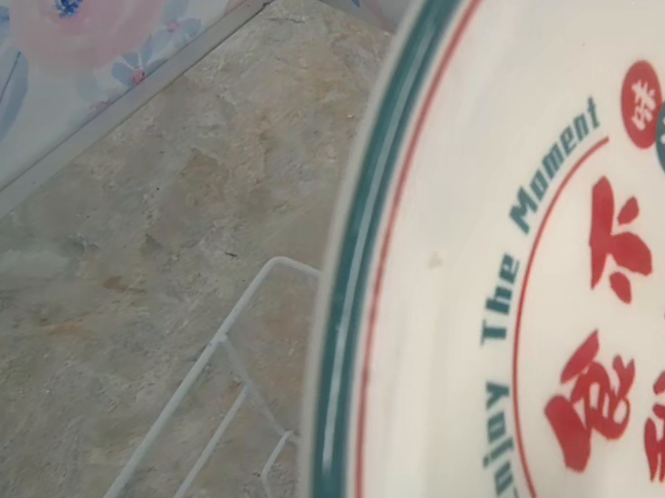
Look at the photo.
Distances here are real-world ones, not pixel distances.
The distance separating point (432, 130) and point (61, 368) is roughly 46.0 centimeters.
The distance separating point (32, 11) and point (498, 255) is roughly 55.2 centimeters.
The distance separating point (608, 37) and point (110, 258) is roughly 48.2 centimeters.
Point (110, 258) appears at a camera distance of 53.9 centimeters.
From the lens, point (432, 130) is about 7.9 centimeters away.
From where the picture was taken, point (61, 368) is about 49.2 centimeters away.
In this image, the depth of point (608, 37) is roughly 10.6 centimeters.
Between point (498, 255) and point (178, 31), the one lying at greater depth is point (178, 31).
